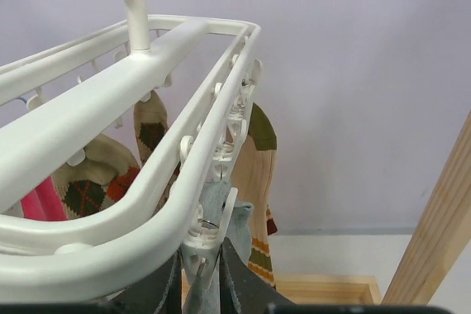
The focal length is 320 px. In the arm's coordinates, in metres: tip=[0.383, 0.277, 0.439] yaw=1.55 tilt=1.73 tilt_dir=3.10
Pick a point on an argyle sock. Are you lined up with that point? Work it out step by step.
Argyle sock: pixel (254, 163)
Going straight down, the gripper lands at: (201, 244)
Offset right in the image ≈ 0.045 m
Offset up in the image ≈ 0.197 m
Image right, in the arm's axes = (cos(yaw), sin(yaw)) = (cos(1.55), sin(1.55)) = (0.021, 1.000)
Image up, in the arm's axes = (-sin(yaw), cos(yaw)) = (-1.000, 0.021)
Move = offset right × image right + offset up × image up = 0.045 × (0.021, 1.000) + 0.197 × (-1.000, 0.021) = (-0.196, 0.049) m
New position = tip + move = (0.383, 0.277) + (-0.196, 0.049) = (0.187, 0.326) m
Distance to move = √((-0.196)² + 0.049²) = 0.202 m
Lined up (within 0.02 m)? 0.202 ≥ 0.02, so no
